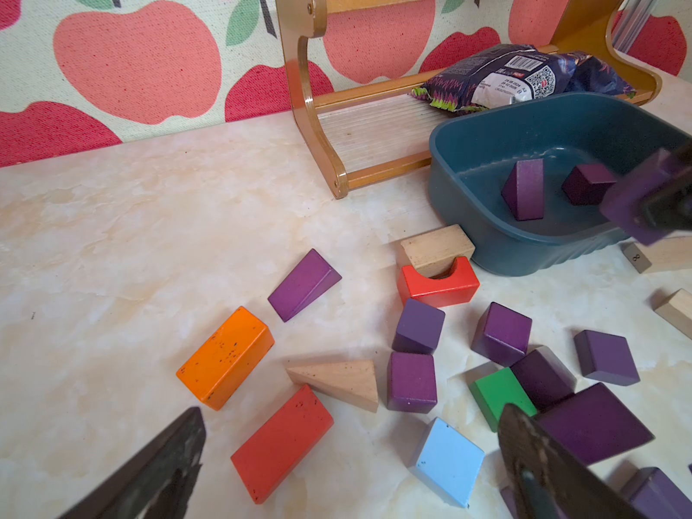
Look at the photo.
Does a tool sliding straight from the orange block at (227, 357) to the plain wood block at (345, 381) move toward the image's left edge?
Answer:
No.
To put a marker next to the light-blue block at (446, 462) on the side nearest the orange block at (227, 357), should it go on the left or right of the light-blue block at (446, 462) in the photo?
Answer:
Left.
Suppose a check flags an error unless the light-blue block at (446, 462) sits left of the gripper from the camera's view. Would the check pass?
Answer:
No.
